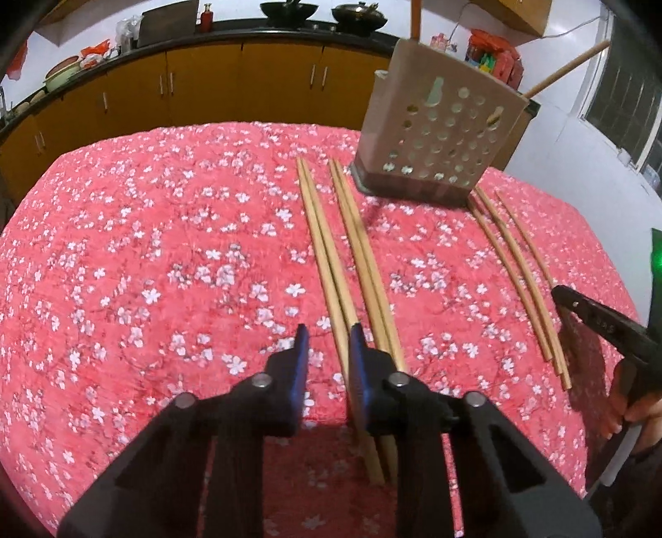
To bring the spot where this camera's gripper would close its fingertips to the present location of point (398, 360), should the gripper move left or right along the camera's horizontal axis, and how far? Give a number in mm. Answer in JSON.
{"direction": "right", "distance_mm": 37}

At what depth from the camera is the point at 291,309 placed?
0.141 meters

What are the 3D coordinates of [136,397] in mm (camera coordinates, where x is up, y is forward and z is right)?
(-65, 90, -100)

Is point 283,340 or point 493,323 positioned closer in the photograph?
point 283,340

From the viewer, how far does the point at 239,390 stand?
71 millimetres

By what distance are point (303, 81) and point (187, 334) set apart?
49.98 inches

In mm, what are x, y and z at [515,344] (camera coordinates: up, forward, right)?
(-57, 151, 142)

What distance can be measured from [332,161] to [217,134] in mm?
145

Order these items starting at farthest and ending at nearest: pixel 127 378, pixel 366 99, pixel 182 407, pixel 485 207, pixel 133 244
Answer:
pixel 366 99, pixel 485 207, pixel 133 244, pixel 127 378, pixel 182 407

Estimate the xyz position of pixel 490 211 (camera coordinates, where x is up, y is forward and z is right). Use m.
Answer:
(0.070, 0.254, 0.191)

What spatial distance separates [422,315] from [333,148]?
205 mm

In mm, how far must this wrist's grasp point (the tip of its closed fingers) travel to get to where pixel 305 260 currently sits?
55

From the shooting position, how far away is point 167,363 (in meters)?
0.106

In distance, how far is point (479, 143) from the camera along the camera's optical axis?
7.05 inches

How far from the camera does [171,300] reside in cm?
12.8

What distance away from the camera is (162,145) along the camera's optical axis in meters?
0.225

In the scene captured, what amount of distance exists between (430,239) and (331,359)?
0.130 meters

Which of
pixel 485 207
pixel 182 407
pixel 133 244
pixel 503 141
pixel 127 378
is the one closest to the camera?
pixel 182 407

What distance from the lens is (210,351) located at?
0.383 ft

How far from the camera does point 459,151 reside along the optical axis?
0.614ft

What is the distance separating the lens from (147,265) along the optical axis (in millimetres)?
137

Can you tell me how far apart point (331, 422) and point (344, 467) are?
0.025 m

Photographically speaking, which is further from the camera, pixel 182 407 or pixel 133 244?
pixel 133 244

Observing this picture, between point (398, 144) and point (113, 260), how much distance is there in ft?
0.773

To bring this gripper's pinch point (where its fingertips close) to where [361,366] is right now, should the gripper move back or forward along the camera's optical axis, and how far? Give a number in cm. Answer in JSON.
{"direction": "back", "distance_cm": 4.2}

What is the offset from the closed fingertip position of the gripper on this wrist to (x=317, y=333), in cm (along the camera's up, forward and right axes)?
(0.0, 0.5, -0.6)

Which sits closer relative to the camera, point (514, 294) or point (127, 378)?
point (127, 378)
